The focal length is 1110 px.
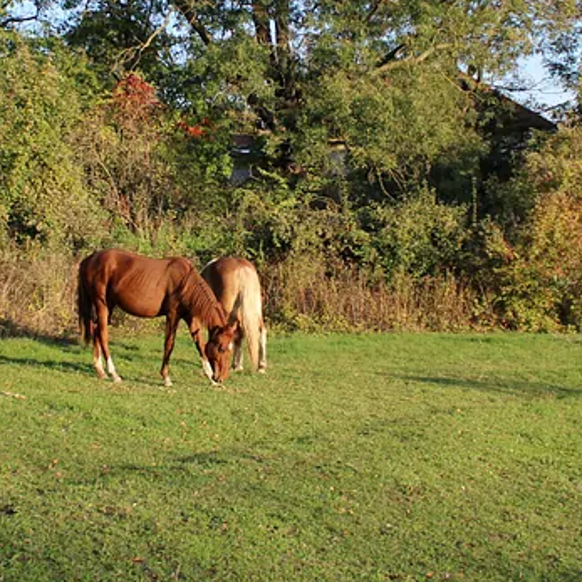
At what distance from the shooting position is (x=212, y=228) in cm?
2479

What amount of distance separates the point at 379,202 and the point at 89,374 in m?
14.3

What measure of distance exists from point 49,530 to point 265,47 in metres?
22.1

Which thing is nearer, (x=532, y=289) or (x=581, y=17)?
(x=532, y=289)

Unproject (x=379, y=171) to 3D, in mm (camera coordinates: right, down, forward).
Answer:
(2260, -3026, 28027)

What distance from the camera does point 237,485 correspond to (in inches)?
339

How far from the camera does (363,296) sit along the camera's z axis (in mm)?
22110

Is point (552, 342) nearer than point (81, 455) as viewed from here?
No

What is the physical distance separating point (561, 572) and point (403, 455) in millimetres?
3200

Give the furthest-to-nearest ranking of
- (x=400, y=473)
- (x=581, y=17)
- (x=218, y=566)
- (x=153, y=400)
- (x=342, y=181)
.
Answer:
1. (x=581, y=17)
2. (x=342, y=181)
3. (x=153, y=400)
4. (x=400, y=473)
5. (x=218, y=566)

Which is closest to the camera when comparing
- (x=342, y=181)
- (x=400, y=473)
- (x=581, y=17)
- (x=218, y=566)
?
(x=218, y=566)

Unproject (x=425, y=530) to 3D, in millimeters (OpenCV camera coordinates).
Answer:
(892, 1590, 7570)

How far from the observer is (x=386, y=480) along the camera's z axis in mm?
8970

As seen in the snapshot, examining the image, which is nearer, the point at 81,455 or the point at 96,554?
the point at 96,554

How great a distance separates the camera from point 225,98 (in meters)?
27.8

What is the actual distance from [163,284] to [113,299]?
74cm

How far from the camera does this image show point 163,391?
13494 millimetres

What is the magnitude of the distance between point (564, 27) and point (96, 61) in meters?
13.3

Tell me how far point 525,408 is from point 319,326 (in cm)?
874

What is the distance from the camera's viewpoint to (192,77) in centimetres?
2802

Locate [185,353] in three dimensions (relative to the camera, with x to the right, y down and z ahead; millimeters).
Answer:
(-1660, 967, 17470)

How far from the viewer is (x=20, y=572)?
6.31 meters

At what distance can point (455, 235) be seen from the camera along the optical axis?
24331 mm
